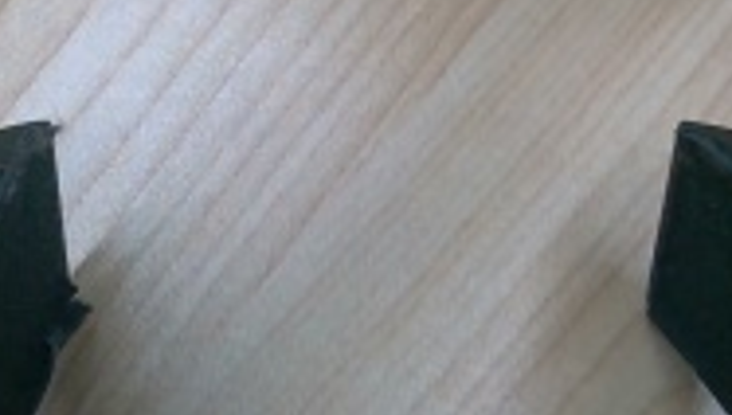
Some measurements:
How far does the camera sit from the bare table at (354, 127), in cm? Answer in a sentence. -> I'd estimate 11.3 cm.
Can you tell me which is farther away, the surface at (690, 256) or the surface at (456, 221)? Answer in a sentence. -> The surface at (456, 221) sits farther back.
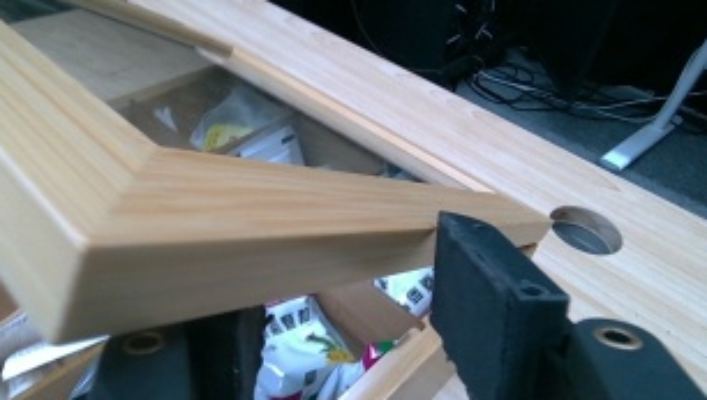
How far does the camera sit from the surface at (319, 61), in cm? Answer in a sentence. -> I'd estimate 51.9 cm.
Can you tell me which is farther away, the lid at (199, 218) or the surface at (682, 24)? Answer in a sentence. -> The surface at (682, 24) sits farther back.
